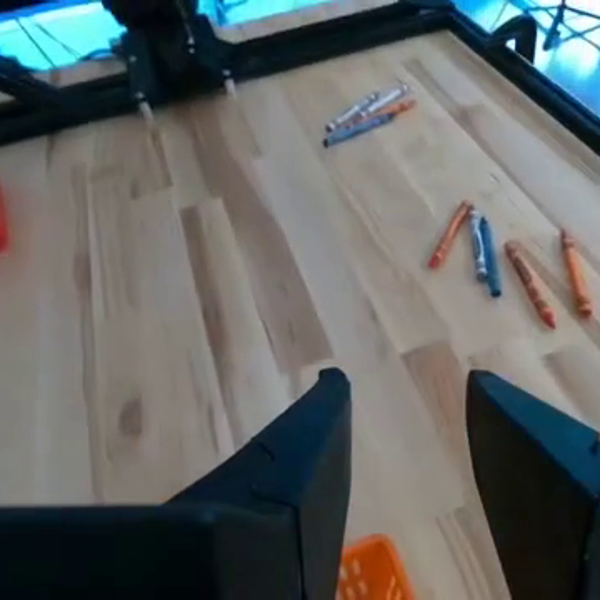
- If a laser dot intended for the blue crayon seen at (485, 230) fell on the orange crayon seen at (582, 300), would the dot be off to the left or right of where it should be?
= right
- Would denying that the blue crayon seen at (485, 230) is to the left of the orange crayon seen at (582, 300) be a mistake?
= yes
